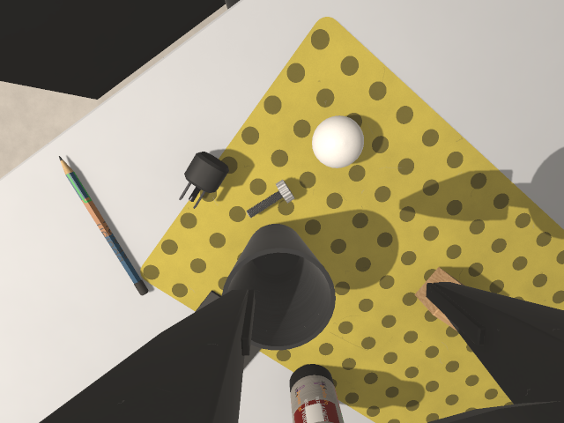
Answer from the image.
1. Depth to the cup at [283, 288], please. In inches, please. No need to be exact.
10 inches
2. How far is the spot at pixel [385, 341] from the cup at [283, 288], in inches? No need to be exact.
5 inches
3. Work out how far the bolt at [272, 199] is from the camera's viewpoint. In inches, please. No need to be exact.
10 inches
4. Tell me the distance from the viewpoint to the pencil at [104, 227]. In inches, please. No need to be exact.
10 inches
